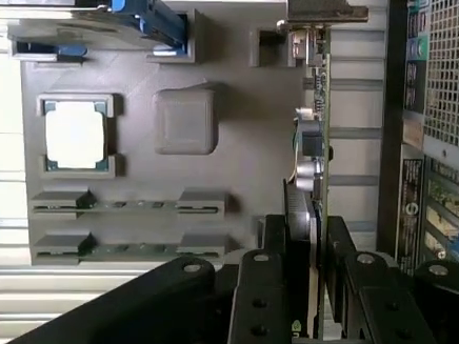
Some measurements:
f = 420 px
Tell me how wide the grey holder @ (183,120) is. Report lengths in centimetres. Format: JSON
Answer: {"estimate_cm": 2.7}
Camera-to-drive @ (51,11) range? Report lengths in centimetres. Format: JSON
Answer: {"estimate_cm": 17.0}
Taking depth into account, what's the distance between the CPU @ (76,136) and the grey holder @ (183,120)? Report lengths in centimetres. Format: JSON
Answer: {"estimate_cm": 16.5}
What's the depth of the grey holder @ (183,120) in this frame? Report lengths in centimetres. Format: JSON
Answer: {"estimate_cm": 18.5}
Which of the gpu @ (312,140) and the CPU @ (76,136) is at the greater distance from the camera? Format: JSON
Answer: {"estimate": "CPU"}
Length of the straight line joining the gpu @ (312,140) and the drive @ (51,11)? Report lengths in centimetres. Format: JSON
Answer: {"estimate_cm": 12.0}
